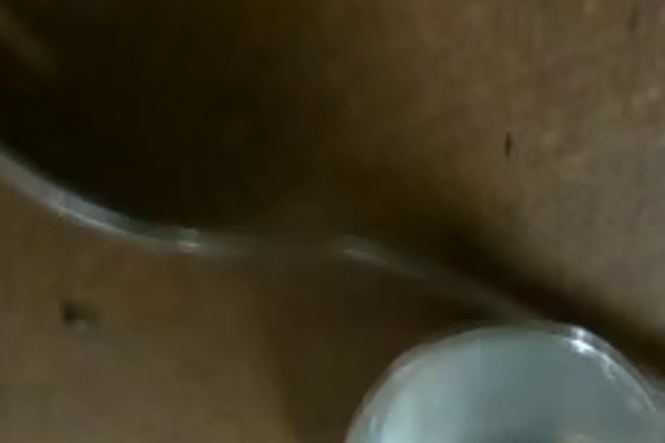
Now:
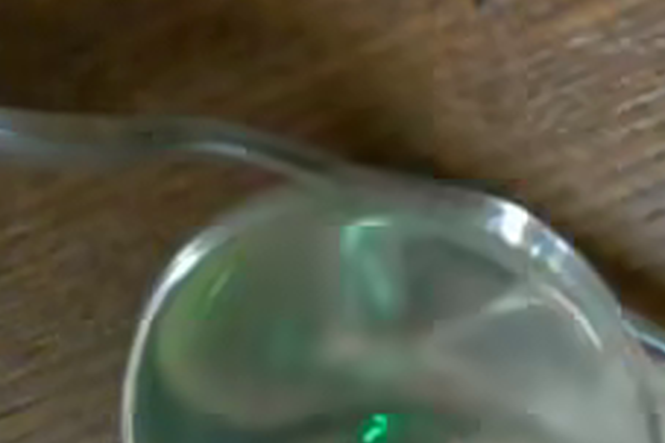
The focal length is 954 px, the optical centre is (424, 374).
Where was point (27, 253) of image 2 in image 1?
[204, 306]
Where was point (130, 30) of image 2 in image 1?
[280, 165]
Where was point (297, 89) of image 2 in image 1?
[387, 202]
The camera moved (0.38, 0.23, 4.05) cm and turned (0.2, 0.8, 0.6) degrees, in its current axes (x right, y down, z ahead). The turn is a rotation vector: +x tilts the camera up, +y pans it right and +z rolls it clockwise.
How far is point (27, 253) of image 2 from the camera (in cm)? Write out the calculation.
Same point in image 1: (204, 306)
Lens distortion: small
Corrected for the turn = (204, 306) rotated by (-0.2, -0.8, -0.6) degrees = (189, 312)
Disparity in x = 189 - 27 = 162 px
Pixels from centre = 189 - 424 = -235 px
Depth = (focal length * move right - pixels from centre * move ahead) / disparity = (954 * 0.38 - (-235) * 4.05) / 162 = (362.52 - (-951.75)) / 162 = 1314.27 / 162 = 8.1 cm
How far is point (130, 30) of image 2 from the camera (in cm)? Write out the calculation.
Same point in image 1: (280, 165)
Lens distortion: small
Corrected for the turn = (280, 165) rotated by (-0.2, -0.8, -0.6) degrees = (264, 170)
Disparity in y = 170 - 30 = 140 px
Pixels from centre = 170 - 374 = -204 px
Depth = (focal length * move down - pixels from centre * move ahead) / disparity = (954 * 0.23 - (-204) * 4.05) / 140 = (219.42 - (-826.2)) / 140 = 1045.62 / 140 = 7.5 cm
